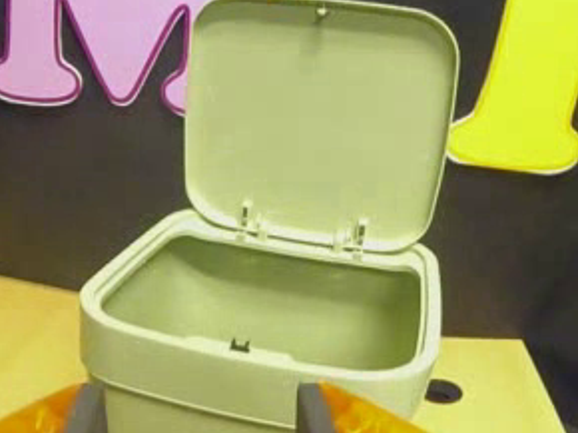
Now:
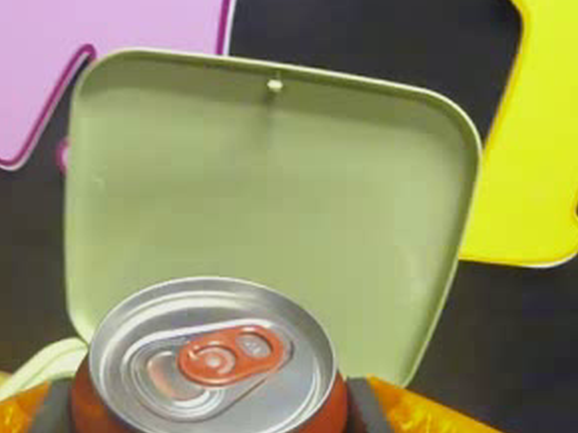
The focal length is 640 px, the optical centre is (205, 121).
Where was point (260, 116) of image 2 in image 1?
[312, 35]
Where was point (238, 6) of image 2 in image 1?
out of view
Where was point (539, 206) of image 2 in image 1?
[538, 121]
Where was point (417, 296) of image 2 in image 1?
[428, 153]
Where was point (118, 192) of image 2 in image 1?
[223, 94]
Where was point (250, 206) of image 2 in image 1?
[312, 96]
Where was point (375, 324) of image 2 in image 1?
[402, 176]
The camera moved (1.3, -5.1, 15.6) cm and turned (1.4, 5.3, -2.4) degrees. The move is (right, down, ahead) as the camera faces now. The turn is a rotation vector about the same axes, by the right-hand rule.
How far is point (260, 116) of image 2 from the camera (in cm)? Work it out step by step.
In image 1: (312, 35)
Lens distortion: too large to triangulate
Depth by eye ≈ 27.9 cm
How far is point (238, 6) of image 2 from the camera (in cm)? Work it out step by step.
In image 1: out of view, so can't triangulate
Depth by eye ≈ 45.3 cm
